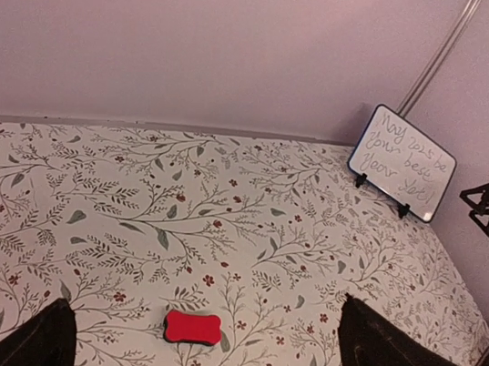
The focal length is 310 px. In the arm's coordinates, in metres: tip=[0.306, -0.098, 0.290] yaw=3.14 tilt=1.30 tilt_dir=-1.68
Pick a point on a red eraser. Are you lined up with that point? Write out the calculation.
Red eraser: pixel (184, 328)
Going straight down, the gripper lands: below the image
Gap right in the image ≈ 0.067 m
Gap up in the image ≈ 0.081 m
Image right, in the arm's axes = (cos(yaw), sin(yaw)) = (cos(3.14), sin(3.14)) = (-1.000, 0.002)
Image up, in the arm's axes = (-sin(yaw), cos(yaw)) = (-0.002, -1.000)
Move = gap right × image right + gap up × image up = 0.067 × (-1.000, 0.002) + 0.081 × (-0.002, -1.000) = (-0.067, -0.081) m
New position = tip + move = (0.306, -0.098) + (-0.067, -0.081) = (0.239, -0.179) m
Length of the move = √((-0.067)² + (-0.081)²) = 0.105 m
Lined up (within 0.02 m)? 0.105 ≥ 0.02, so no
